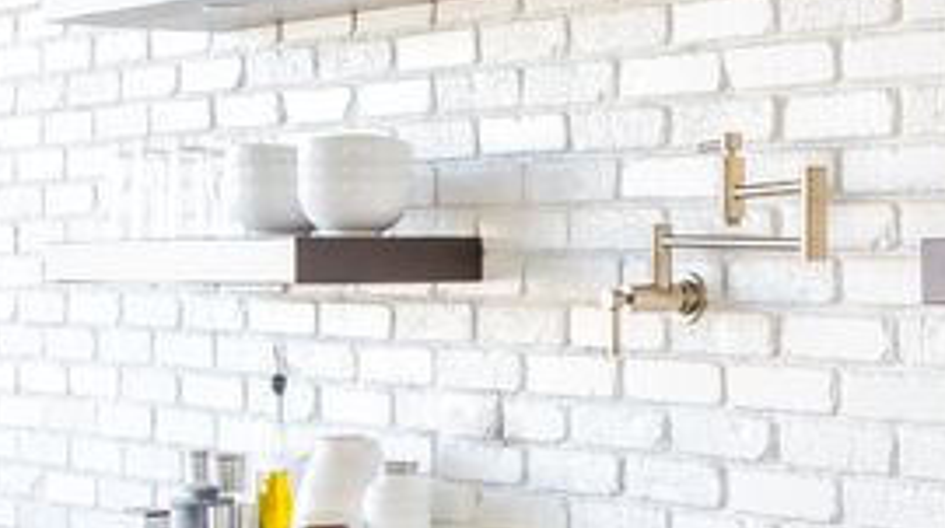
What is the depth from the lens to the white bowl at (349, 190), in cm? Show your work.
Opposite edges: (296, 182), (416, 182)
Actual size across the line of sight ~ 17.7 cm
Apparent size = 416 - 296 = 120 px
Focal length ~ 2250 px
Distance from the camera = focal length * actual size / apparent size = 2250 * 17.7 / 120 = 331.9 cm
